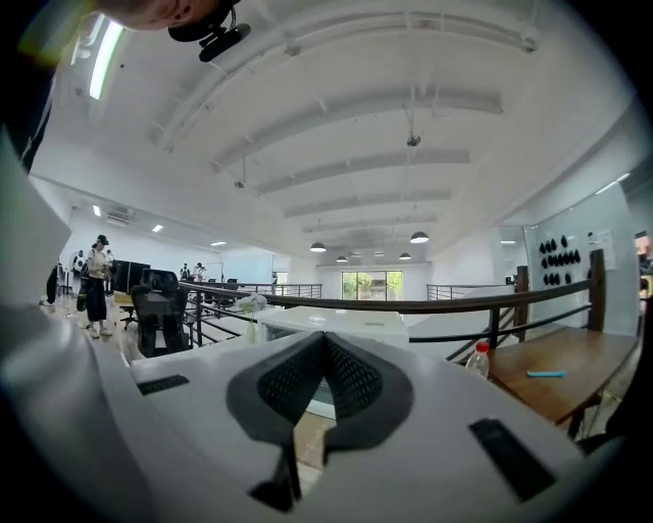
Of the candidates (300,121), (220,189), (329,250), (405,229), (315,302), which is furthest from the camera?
(329,250)

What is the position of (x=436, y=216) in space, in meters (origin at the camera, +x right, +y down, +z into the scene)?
(3.799, -1.472, 4.634)

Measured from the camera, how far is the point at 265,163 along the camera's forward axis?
119.23 inches

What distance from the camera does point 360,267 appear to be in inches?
259.01

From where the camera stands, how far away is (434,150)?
2.353 meters

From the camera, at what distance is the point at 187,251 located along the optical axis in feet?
16.324

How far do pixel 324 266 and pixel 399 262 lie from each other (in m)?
3.278

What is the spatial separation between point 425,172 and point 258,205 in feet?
15.571

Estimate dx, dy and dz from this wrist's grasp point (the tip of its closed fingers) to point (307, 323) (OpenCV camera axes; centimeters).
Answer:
(-4.8, 12.7, 29.7)

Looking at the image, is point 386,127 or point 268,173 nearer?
point 386,127

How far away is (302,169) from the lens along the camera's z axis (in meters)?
3.308

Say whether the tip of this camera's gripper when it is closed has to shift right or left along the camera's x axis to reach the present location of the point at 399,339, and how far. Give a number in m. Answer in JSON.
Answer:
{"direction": "right", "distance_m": 0.170}

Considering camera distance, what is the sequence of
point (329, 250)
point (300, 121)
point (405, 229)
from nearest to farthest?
point (300, 121), point (405, 229), point (329, 250)

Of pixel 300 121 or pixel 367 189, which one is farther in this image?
pixel 367 189

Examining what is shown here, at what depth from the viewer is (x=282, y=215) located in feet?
17.830

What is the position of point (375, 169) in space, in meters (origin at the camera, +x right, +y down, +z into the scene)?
(1.054, -1.940, 2.999)

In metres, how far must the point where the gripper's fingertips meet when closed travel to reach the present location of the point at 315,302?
0.935

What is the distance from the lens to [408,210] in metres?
4.561

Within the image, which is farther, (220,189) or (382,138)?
(220,189)

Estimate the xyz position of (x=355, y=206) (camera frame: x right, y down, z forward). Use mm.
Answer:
(855, -1568, 4530)

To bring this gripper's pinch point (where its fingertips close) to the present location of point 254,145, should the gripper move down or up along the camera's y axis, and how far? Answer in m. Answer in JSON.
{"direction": "up", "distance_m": 2.159}

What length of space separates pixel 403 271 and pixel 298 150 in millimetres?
5870

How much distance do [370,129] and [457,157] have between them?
6.632ft

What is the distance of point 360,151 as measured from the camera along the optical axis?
107.87 inches

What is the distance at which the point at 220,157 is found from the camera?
2560mm

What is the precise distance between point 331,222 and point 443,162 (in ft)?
13.450

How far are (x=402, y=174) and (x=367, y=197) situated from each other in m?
1.341
